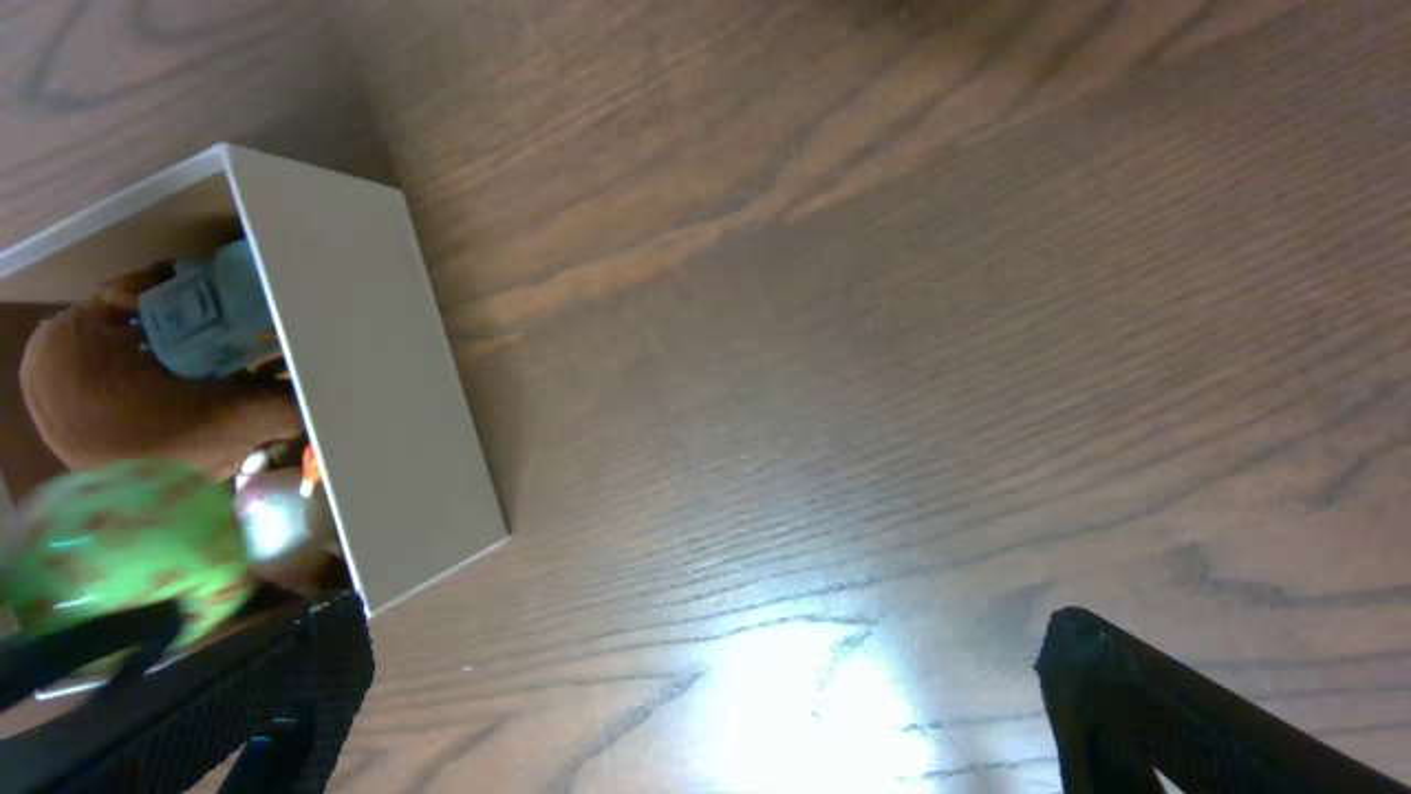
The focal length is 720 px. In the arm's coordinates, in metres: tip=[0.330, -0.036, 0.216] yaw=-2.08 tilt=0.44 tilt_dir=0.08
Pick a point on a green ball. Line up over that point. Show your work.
Green ball: pixel (128, 543)
Where the gripper would land: (833, 440)
Gap right in the image ≈ -0.274 m
Gap up in the image ≈ -0.039 m
Image right, in the arm's axes = (cos(yaw), sin(yaw)) = (cos(-2.08), sin(-2.08)) = (-0.487, -0.873)
Image up, in the arm's axes = (-sin(yaw), cos(yaw)) = (0.873, -0.487)
Move = gap right × image right + gap up × image up = -0.274 × (-0.487, -0.873) + (-0.039) × (0.873, -0.487) = (0.099, 0.258) m
Target = tip + move = (0.330, -0.036) + (0.099, 0.258) = (0.429, 0.222) m
Distance to move = √(0.099² + 0.258²) = 0.276 m
Lined up before moving (within 0.02 m)? 0.276 ≥ 0.02, so no
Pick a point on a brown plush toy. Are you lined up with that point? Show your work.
Brown plush toy: pixel (115, 409)
Where the gripper would land: (833, 440)
Gap right in the image ≈ -0.309 m
Gap up in the image ≈ 0.013 m
Image right, in the arm's axes = (cos(yaw), sin(yaw)) = (cos(-2.08), sin(-2.08)) = (-0.487, -0.873)
Image up, in the arm's axes = (-sin(yaw), cos(yaw)) = (0.873, -0.487)
Move = gap right × image right + gap up × image up = -0.309 × (-0.487, -0.873) + 0.013 × (0.873, -0.487) = (0.162, 0.263) m
Target = tip + move = (0.330, -0.036) + (0.162, 0.263) = (0.492, 0.227) m
Distance to move = √(0.162² + 0.263²) = 0.309 m
Lined up (within 0.02 m)? 0.309 ≥ 0.02, so no
